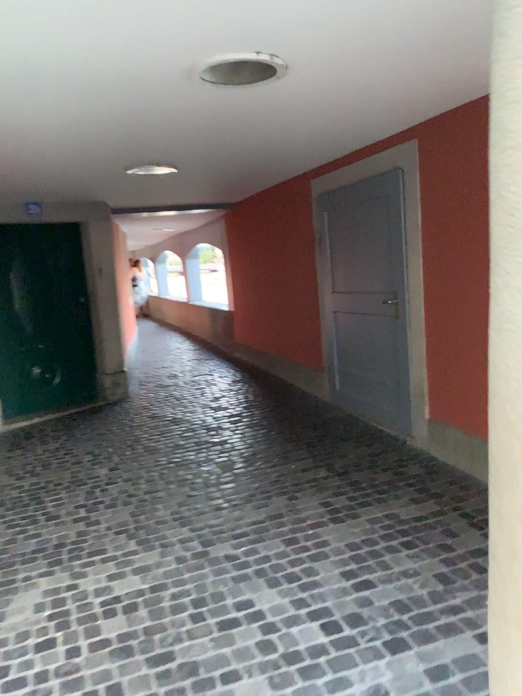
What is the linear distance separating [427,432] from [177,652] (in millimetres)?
2419

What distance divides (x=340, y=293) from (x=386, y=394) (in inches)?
39.7

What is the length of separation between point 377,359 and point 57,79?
9.93ft

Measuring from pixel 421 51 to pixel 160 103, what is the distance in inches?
44.9

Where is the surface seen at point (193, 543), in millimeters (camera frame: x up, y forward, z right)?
(-1031, 2928, -339)

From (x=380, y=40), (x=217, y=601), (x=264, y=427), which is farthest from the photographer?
(x=264, y=427)

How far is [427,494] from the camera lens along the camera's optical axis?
3.26 meters

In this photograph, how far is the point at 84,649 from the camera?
2.19 m

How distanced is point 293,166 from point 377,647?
3.67m

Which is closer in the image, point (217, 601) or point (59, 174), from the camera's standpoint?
point (217, 601)

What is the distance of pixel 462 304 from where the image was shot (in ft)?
11.2

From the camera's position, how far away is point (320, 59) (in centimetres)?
227

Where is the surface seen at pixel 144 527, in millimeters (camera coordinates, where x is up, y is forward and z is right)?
(-1018, 3143, -630)

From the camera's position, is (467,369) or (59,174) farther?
(59,174)

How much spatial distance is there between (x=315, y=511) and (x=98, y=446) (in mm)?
2103

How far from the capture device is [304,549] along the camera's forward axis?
2.80 m

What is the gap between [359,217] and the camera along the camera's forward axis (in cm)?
445

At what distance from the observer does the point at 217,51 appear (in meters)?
2.08

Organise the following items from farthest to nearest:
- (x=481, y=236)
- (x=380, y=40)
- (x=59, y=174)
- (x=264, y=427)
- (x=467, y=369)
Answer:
(x=264, y=427) → (x=59, y=174) → (x=467, y=369) → (x=481, y=236) → (x=380, y=40)

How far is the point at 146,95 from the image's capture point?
2486 millimetres

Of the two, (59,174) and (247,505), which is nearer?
(247,505)

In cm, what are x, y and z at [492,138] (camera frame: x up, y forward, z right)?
(29, 82, 33)

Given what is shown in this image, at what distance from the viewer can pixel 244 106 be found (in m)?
2.81
